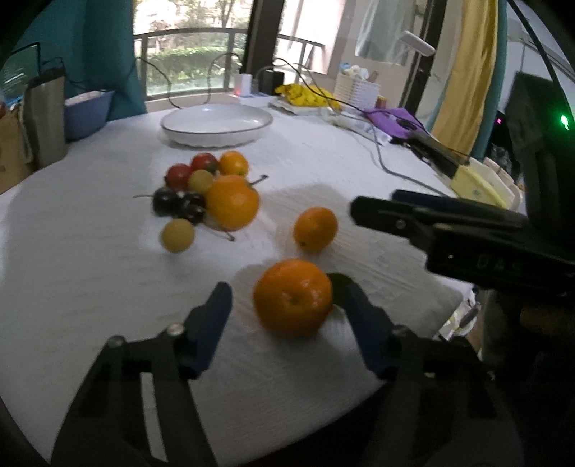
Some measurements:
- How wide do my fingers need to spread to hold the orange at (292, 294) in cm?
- roughly 4.1 cm
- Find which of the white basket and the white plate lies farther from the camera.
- the white basket
